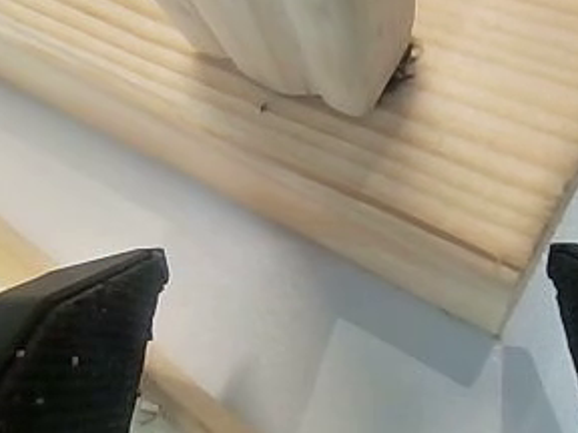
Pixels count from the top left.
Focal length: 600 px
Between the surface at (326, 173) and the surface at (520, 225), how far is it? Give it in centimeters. 3.1
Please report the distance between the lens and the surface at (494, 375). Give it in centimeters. 10.8
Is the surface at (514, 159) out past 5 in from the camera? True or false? False
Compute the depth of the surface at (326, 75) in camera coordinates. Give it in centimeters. 8.7
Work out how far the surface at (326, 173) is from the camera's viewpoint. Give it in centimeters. 9.5
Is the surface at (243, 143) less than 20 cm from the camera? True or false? True
